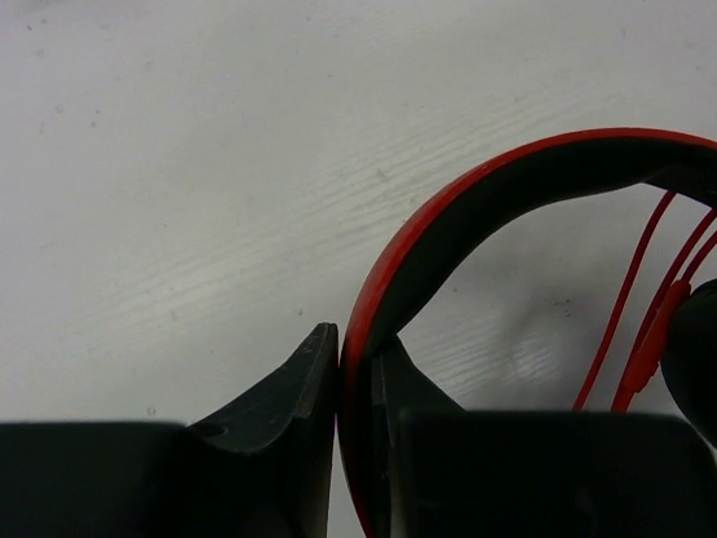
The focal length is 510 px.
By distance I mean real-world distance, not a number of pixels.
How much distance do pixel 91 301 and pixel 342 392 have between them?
0.177 m

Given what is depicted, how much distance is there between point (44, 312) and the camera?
0.247 metres

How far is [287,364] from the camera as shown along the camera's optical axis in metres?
0.112

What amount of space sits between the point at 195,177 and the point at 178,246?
35 mm

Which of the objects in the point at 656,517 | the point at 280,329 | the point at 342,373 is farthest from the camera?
the point at 280,329

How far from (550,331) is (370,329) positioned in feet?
0.496

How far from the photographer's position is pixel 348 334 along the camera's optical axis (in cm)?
12.7

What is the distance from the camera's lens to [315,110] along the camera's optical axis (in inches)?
9.90

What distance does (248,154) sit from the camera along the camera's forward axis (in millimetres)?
250

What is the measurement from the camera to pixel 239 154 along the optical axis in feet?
0.822

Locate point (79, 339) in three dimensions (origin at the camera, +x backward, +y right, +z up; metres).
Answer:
(-0.246, -0.135, -0.034)

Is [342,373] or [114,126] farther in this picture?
[114,126]

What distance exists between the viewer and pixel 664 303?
6.59 inches

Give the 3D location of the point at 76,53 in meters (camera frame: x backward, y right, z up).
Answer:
(-0.255, -0.140, 0.107)

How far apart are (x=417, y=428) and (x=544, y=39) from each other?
0.267 m

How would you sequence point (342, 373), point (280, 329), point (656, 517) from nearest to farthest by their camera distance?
point (656, 517) < point (342, 373) < point (280, 329)

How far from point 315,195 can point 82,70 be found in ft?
0.434

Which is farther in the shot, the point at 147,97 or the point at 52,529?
the point at 147,97

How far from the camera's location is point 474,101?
0.250 m

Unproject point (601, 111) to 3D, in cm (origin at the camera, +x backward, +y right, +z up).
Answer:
(-24.9, 12.2, 7.9)

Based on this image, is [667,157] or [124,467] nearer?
[124,467]

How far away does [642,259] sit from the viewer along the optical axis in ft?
0.802

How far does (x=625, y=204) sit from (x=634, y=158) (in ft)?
0.416
